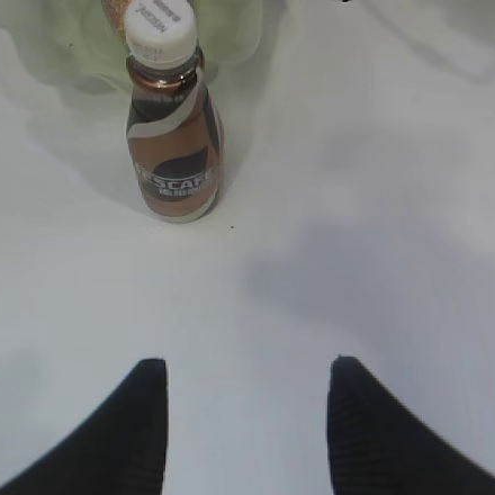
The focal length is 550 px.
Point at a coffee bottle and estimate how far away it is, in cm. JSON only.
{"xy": [174, 134], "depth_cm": 29.2}
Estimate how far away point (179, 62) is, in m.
0.253
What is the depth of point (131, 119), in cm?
30.0
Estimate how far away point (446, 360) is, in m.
0.354
